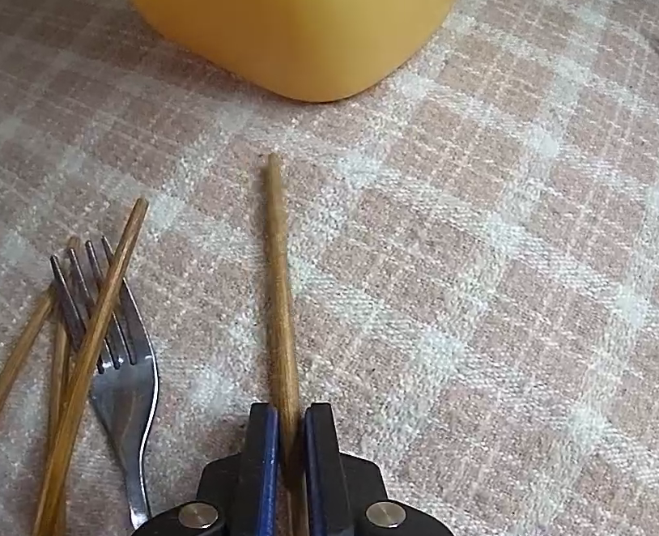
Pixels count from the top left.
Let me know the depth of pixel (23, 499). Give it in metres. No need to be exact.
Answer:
0.13
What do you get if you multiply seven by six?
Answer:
Forty-two
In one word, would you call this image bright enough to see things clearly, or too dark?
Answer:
Bright
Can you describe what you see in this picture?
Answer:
My gripper is holding a wooden chopstick over a checked cloth, with more chopsticks and a metal fork to the left and a smooth yellow object at the top.
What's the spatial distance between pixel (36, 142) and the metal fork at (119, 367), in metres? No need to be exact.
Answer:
0.11
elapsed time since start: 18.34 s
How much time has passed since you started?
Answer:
18.34 seconds
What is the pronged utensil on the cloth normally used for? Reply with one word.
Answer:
Eating
